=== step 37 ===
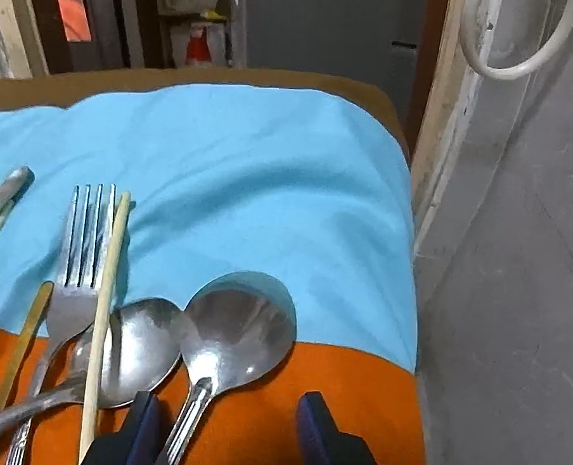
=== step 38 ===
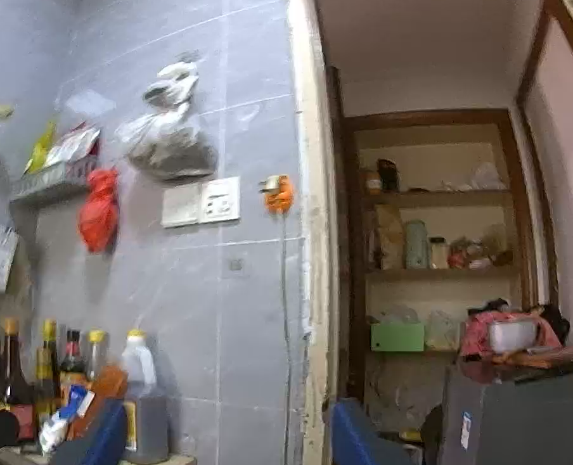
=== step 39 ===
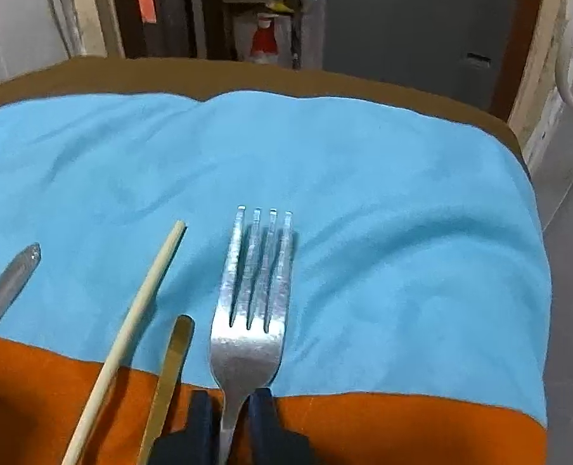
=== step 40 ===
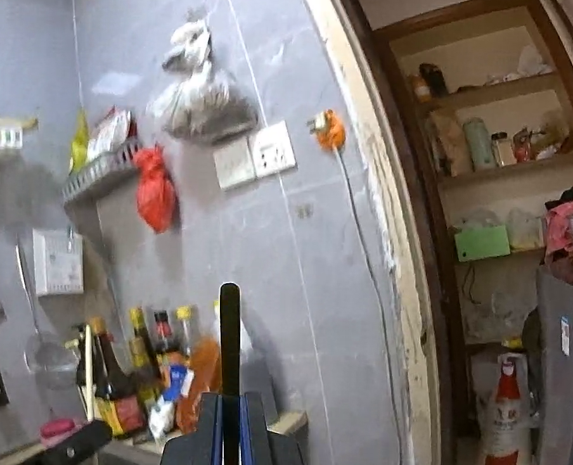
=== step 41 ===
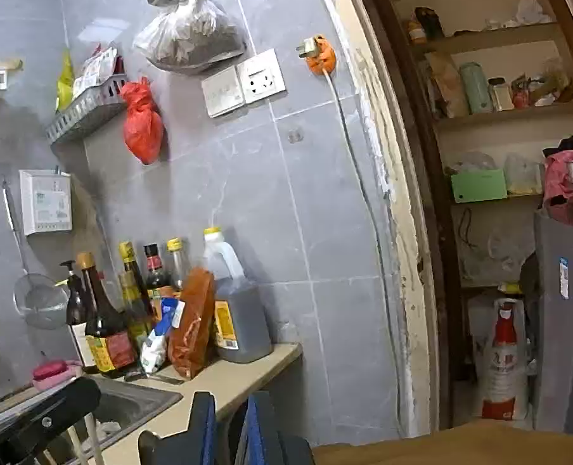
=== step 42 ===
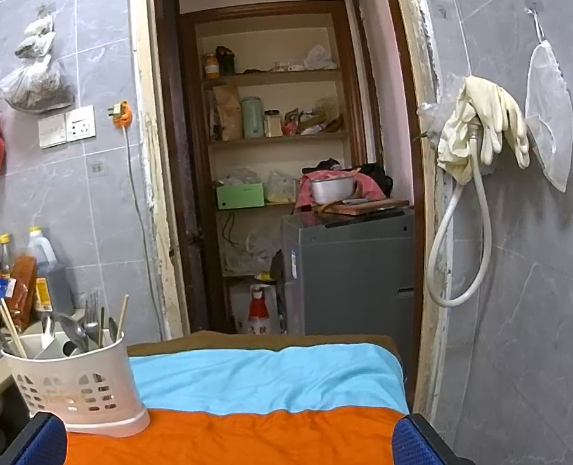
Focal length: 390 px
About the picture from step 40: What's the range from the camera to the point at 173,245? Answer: Around 0.86 metres.
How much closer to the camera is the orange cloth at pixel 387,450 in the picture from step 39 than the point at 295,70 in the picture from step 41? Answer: 0.54 metres.
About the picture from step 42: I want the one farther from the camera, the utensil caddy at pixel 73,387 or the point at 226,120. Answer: The point at 226,120.
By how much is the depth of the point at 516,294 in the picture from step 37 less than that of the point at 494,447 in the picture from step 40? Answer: 0.69 metres.
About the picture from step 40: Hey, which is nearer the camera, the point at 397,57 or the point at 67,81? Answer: The point at 67,81.
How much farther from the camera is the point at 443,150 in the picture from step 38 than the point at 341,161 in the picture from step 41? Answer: 1.38 metres.
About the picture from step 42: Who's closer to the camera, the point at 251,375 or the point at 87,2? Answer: The point at 251,375.
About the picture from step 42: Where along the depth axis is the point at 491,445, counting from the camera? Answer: Around 0.82 metres.
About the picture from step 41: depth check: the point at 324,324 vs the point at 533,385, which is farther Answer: The point at 533,385.
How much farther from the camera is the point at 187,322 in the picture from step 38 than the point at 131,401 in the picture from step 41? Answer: 0.12 metres.
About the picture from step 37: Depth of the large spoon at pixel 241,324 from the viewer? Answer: Around 0.13 metres.
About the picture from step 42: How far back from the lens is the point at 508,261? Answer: Around 0.83 metres.
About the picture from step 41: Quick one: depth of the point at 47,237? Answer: Around 0.82 metres.
